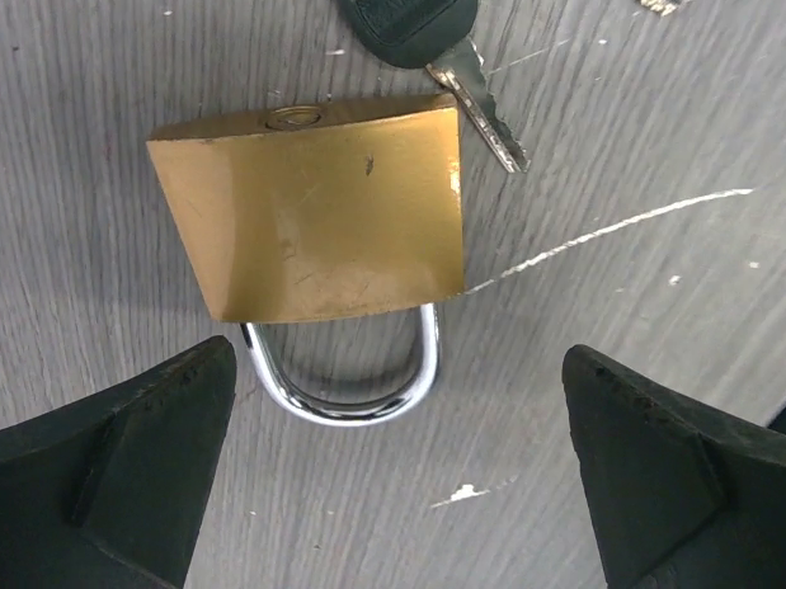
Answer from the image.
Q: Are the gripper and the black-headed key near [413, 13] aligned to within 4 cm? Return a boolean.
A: False
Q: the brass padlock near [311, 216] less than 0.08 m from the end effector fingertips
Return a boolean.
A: True
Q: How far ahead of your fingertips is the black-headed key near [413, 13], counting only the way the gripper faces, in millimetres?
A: Approximately 28 mm.
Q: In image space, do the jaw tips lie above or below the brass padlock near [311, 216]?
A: Below.
